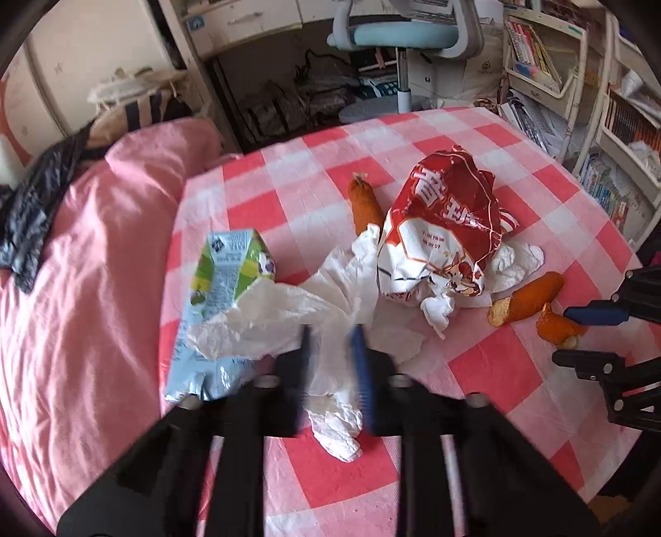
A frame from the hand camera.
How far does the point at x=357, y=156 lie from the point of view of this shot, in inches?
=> 10.6 in
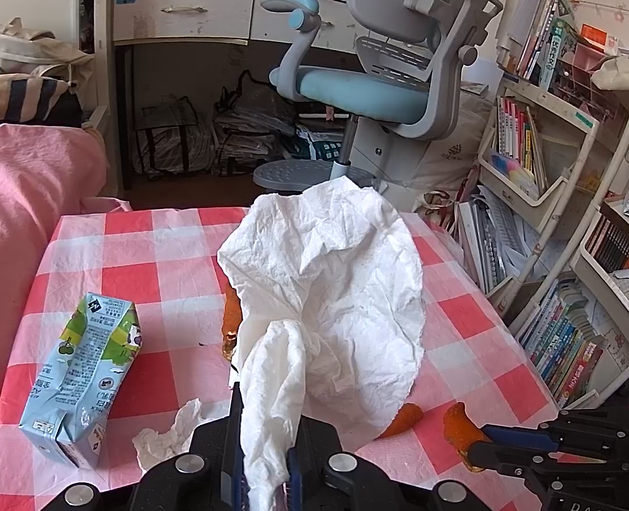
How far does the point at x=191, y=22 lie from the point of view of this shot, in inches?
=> 33.6 in
